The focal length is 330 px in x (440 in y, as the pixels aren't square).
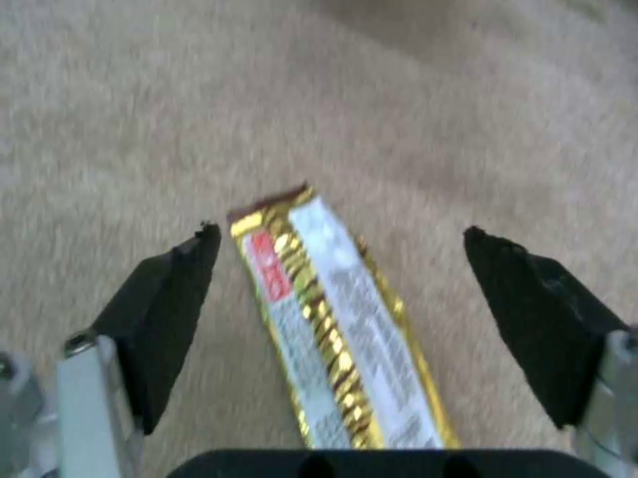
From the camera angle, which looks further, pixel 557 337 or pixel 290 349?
pixel 290 349

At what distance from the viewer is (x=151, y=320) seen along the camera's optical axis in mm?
80

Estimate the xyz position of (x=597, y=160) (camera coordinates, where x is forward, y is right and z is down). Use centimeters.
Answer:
(29.7, 25.6, -5.5)

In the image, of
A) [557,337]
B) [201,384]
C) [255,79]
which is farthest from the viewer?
[255,79]

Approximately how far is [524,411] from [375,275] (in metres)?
0.097

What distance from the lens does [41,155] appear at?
151 mm

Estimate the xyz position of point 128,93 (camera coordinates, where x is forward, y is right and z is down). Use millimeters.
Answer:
(178, -106, -61)

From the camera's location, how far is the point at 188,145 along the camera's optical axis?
17.6 cm

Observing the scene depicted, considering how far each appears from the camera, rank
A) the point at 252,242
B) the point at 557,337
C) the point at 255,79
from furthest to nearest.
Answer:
the point at 255,79, the point at 252,242, the point at 557,337

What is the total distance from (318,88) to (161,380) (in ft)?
0.593

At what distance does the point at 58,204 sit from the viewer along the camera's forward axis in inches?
5.67

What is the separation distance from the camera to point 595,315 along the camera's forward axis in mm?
80

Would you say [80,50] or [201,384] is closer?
[201,384]

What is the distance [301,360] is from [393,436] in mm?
47

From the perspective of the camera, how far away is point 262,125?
0.197m

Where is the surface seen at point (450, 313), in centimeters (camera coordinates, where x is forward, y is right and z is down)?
(18.3, 7.4, 3.1)

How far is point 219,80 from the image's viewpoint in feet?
0.659

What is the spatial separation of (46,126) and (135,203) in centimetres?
5.3

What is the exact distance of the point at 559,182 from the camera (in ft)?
0.874

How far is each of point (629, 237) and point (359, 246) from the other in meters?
0.246

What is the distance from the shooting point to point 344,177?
19.9cm

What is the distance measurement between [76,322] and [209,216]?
0.064 meters

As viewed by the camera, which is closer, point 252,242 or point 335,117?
point 252,242
